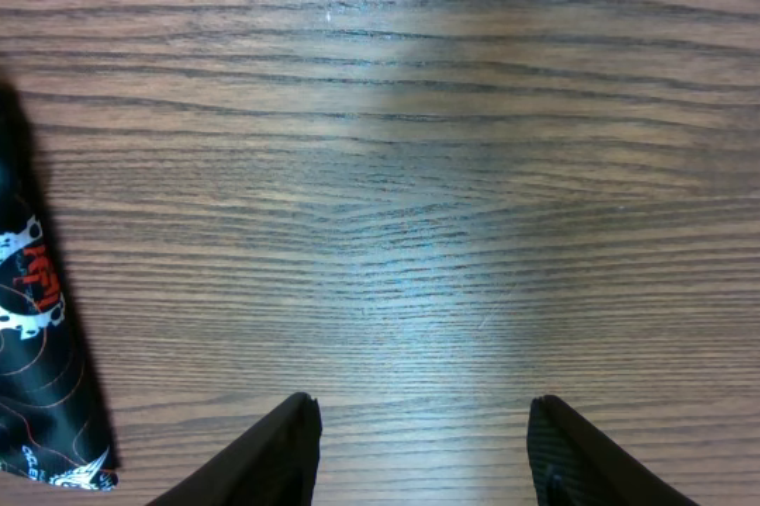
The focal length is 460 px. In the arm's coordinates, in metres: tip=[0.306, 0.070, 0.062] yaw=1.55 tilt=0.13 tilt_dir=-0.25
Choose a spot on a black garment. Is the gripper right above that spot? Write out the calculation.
Black garment: at (42, 429)
Where the gripper would land: (429, 244)
Error right in the picture ≈ -0.165 m
Error up in the picture ≈ -0.088 m
Picture right, in the arm's axes = (cos(yaw), sin(yaw)) = (cos(1.55), sin(1.55)) = (0.021, 1.000)
Picture up, in the arm's axes = (-sin(yaw), cos(yaw)) = (-1.000, 0.021)
Move = error right × picture right + error up × picture up = -0.165 × (0.021, 1.000) + (-0.088) × (-1.000, 0.021) = (0.085, -0.167) m
Target = tip + move = (0.306, 0.070) + (0.085, -0.167) = (0.391, -0.097) m
Distance to move = √(0.085² + (-0.167)²) = 0.187 m
Lined up (within 0.02 m)? 0.187 ≥ 0.02, so no
